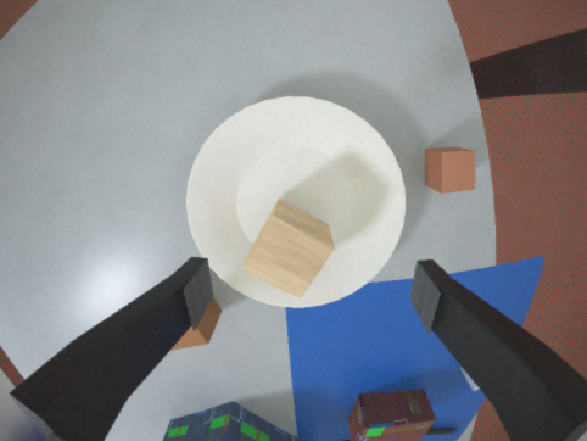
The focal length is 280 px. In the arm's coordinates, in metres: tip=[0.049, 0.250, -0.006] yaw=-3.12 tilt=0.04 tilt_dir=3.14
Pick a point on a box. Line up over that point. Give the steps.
Box: pixel (390, 419)
Spot straight below the gripper: (309, 235)
Gap right in the image: about 0.104 m
Gap up in the image: about -0.270 m
Image right, in the arm's axes = (cos(yaw), sin(yaw)) = (cos(-3.12), sin(-3.12)) = (-1.000, -0.022)
Image up, in the arm's axes = (-sin(yaw), cos(yaw)) = (0.022, -1.000)
Move = gap right * image right + gap up * image up = 0.104 * (-1.000, -0.022) + (-0.270) * (0.022, -1.000) = (-0.110, 0.268) m
New position = tip + move = (0.049, 0.250) + (-0.110, 0.268) = (-0.061, 0.518) m
Length of the move = sqrt((-0.110)^2 + 0.268^2) = 0.290 m
Lined up to begin with (within 0.02 m)? 0.290 >= 0.02, so no
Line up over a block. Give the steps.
Block: pixel (290, 249)
Spot straight below the gripper: (309, 235)
Gap right in the image: about -0.013 m
Gap up in the image: about -0.011 m
Image right, in the arm's axes = (cos(yaw), sin(yaw)) = (cos(-3.12), sin(-3.12)) = (-1.000, -0.022)
Image up, in the arm's axes = (-sin(yaw), cos(yaw)) = (0.022, -1.000)
Move = gap right * image right + gap up * image up = -0.013 * (-1.000, -0.022) + (-0.011) * (0.022, -1.000) = (0.013, 0.011) m
New position = tip + move = (0.049, 0.250) + (0.013, 0.011) = (0.062, 0.261) m
Length of the move = sqrt(0.013^2 + 0.011^2) = 0.017 m
Lined up to begin with (within 0.02 m)? 0.017 < 0.02, so yes
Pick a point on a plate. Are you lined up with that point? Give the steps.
Plate: pixel (306, 176)
Spot straight below the gripper: (309, 235)
Gap right in the image: about -0.001 m
Gap up in the image: about 0.033 m
Image right, in the arm's axes = (cos(yaw), sin(yaw)) = (cos(-3.12), sin(-3.12)) = (-1.000, -0.022)
Image up, in the arm's axes = (-sin(yaw), cos(yaw)) = (0.022, -1.000)
Move = gap right * image right + gap up * image up = -0.001 * (-1.000, -0.022) + 0.033 * (0.022, -1.000) = (0.002, -0.033) m
New position = tip + move = (0.049, 0.250) + (0.002, -0.033) = (0.051, 0.217) m
Length of the move = sqrt(0.002^2 + (-0.033)^2) = 0.033 m
Lined up (within 0.02 m)? 0.033 >= 0.02, so no
